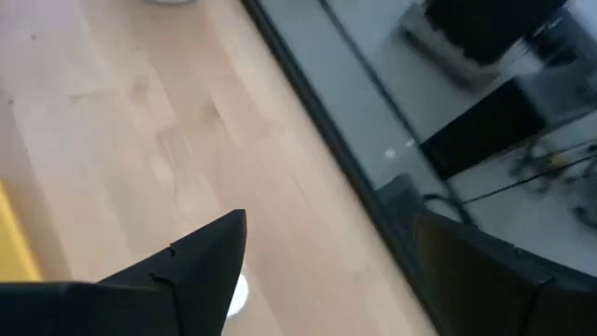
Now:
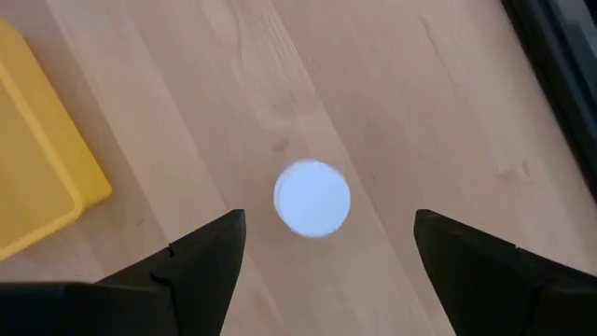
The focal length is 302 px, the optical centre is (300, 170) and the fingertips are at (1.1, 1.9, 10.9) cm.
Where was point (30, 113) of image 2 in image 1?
[14, 232]
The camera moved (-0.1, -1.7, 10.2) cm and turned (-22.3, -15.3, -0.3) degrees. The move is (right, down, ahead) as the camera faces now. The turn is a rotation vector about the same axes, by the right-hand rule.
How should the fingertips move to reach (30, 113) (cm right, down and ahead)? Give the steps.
In image 1: (14, 232)
Lens distortion: small
Without the rotation = (14, 232) rotated by (22.3, 15.3, 0.3) degrees = (139, 111)
Disparity in x = 139 - 30 = 109 px
Pixels from centre = 139 - 300 = -161 px
Depth = (focal length × move right - pixels from centre × move ahead) / disparity = (302 × (-0.1) - (-161) × 10.2) / 109 = (-30.2 - (-1642.2)) / 109 = 1612 / 109 = 14.8 cm
Right of the camera ≈ -13.4 cm
Down from the camera ≈ -2.8 cm
From the fingertips = (right, down, depth) - fingertips = (-13.4, -2.8, 14.8) - (1.1, 1.9, 10.9) = (-14.5, -4.7, 3.9) cm
Between the fingers? no
